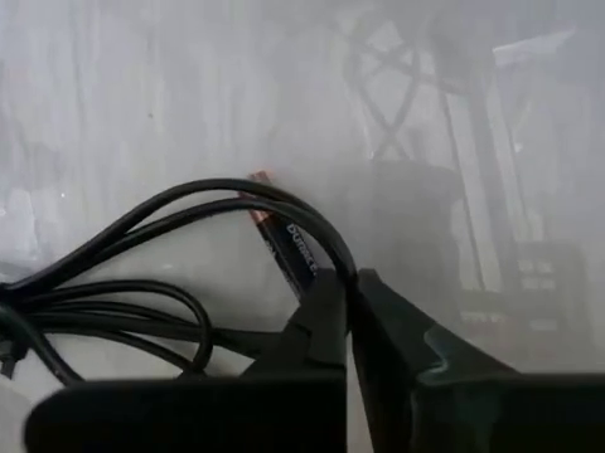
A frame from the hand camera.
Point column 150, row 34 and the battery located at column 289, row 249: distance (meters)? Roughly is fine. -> approximately 0.08 m
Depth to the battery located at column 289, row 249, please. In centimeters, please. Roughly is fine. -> approximately 12 cm
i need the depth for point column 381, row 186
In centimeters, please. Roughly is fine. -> approximately 12 cm
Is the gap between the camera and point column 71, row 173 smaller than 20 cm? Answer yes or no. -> yes
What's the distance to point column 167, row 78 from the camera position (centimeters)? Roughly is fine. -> approximately 13 cm
